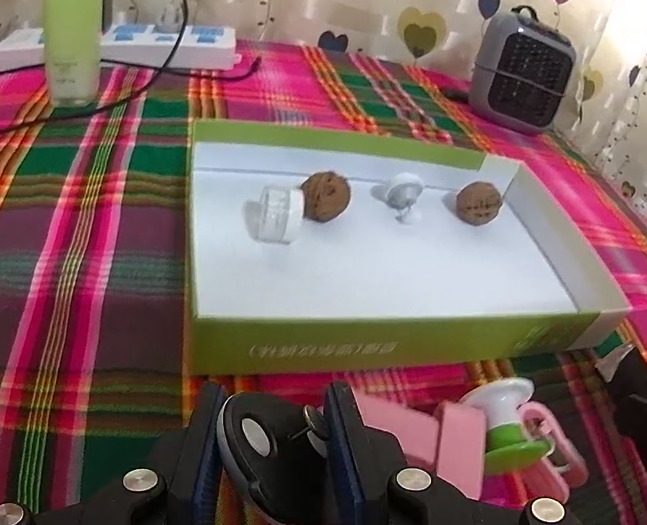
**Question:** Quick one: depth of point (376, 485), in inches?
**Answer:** 3.0 in

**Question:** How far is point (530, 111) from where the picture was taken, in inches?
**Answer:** 17.9 in

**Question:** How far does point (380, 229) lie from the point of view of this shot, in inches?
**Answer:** 10.3 in

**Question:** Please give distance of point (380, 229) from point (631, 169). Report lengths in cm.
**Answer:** 88.8 cm

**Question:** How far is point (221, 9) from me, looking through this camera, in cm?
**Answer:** 48.4 cm

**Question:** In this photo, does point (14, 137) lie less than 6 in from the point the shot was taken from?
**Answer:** no

